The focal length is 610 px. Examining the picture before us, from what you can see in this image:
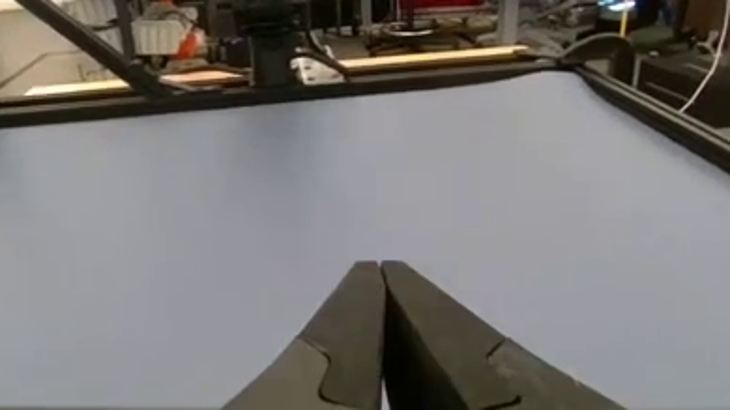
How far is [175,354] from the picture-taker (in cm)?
33.6

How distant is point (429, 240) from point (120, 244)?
0.223m

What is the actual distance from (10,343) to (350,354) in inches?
13.68

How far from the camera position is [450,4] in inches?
156.67

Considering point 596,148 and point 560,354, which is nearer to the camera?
point 560,354

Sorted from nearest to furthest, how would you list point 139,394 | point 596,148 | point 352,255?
point 139,394
point 352,255
point 596,148

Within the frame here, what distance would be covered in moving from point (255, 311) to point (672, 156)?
0.392m

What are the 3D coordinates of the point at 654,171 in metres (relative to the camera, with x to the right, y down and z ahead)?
(0.240, -0.029, 0.521)

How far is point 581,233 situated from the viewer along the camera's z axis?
0.447 metres

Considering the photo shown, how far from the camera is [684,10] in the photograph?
367.1cm

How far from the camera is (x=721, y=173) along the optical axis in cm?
51.4

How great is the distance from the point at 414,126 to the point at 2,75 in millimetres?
3283

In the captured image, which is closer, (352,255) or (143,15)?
(352,255)

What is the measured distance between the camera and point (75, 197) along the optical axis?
1.624 ft

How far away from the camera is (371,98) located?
2.276ft

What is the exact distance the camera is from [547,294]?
15.31 inches

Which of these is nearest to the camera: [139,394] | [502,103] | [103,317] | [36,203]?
[139,394]

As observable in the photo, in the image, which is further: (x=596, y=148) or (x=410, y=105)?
(x=410, y=105)

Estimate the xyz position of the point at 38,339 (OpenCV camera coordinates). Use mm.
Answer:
(-193, 80, 344)

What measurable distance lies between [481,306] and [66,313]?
25.7cm

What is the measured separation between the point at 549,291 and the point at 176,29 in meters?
2.536

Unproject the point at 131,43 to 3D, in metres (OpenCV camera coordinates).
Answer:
(-0.979, -0.676, 2.433)

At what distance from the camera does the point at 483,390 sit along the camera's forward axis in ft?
0.205
